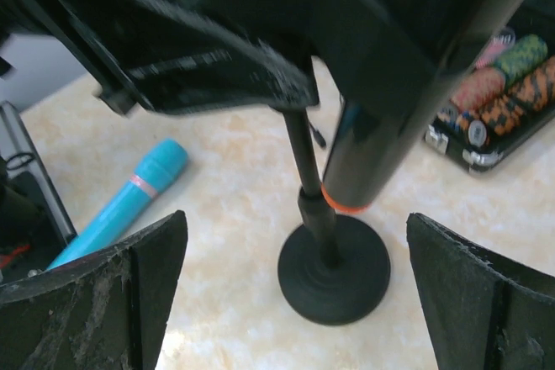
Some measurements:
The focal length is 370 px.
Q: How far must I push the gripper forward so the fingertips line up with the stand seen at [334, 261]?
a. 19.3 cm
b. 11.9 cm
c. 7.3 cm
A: c
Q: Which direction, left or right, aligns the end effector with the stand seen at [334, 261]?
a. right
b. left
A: a
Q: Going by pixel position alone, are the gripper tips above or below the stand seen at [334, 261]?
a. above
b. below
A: a
